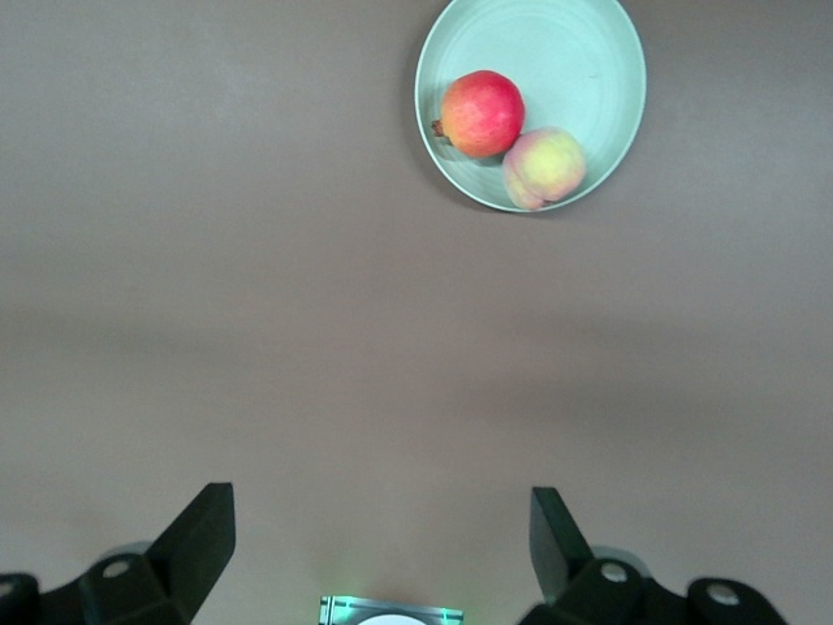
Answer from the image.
- If this photo were printed as a transparency, would the green plate at <570, 52> appear on the left or right when viewed face-up?
- Right.
- With the least rotation, the arm should get the green plate at <570, 52> off the edge of the image. Should the camera yaw left or right?
- Left.
